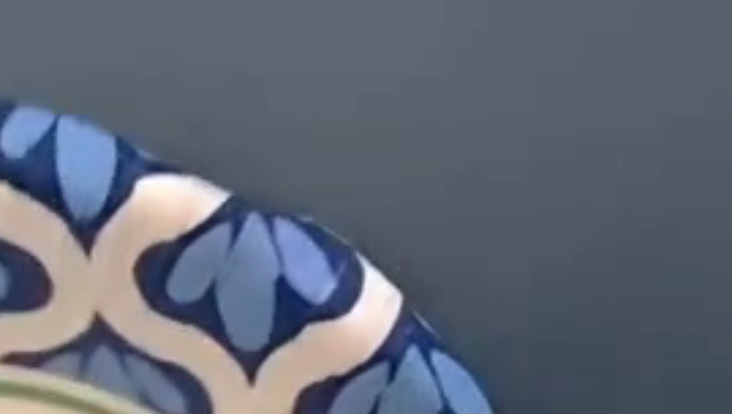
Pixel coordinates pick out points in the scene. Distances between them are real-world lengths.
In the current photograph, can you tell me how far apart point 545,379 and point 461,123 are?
1.83 inches

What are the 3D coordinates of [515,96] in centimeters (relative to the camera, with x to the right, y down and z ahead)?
(2.5, -1.8, 15.7)

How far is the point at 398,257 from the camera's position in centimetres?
15.5

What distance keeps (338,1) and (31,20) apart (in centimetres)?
5.5

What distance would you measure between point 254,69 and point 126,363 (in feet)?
0.183

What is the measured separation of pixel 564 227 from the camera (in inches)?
6.13

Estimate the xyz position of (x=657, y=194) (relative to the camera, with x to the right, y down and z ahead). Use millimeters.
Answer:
(49, -2, 156)

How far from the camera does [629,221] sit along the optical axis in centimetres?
15.6

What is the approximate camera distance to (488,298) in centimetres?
15.5

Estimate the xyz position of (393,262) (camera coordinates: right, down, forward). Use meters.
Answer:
(0.004, 0.010, 0.155)

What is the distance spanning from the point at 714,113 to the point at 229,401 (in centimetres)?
9.5

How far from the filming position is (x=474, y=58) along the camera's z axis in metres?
0.158

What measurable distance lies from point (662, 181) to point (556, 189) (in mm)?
18

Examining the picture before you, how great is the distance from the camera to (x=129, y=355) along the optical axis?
0.473ft

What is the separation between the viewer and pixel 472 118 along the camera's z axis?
0.514 feet

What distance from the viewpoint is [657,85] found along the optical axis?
6.20 inches

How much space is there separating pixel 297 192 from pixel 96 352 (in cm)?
4.4

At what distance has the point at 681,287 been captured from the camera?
0.155 meters
